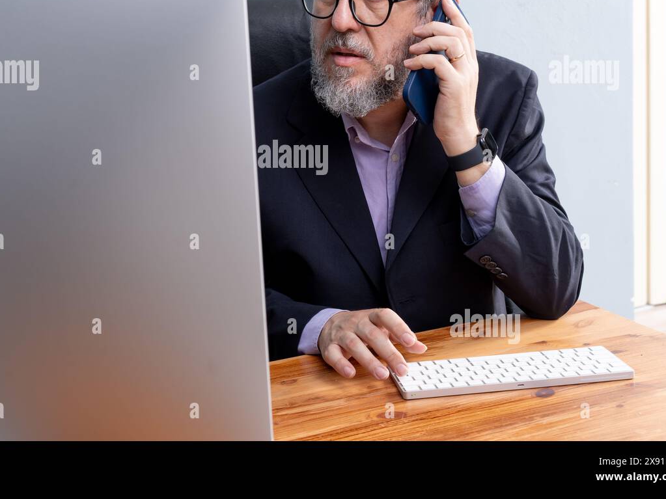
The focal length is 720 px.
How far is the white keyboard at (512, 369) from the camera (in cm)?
88.9
